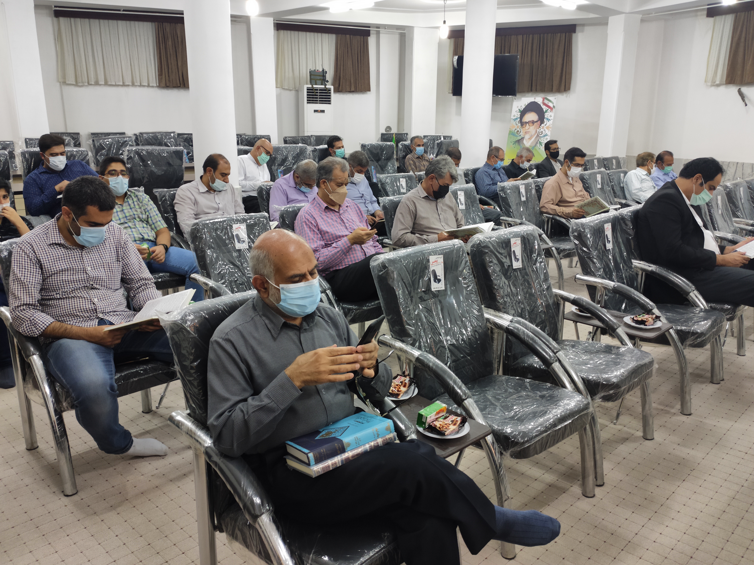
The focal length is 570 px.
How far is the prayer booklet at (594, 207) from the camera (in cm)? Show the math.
Edges: (576, 206), (609, 208)
True size: about 33.1 cm
Size in pixels = sqrt((609 - 576)^2 + (208 - 206)^2) = 33 px
Depth = focal length * true size / size in pixels = 570 * 33.1 / 33 = 571.7 cm
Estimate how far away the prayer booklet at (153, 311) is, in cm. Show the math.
Edges: (105, 330), (195, 290)
True size: about 45.5 cm
Size in pixels = sqrt((195 - 105)^2 + (330 - 290)^2) = 98 px
Depth = focal length * true size / size in pixels = 570 * 45.5 / 98 = 264.6 cm
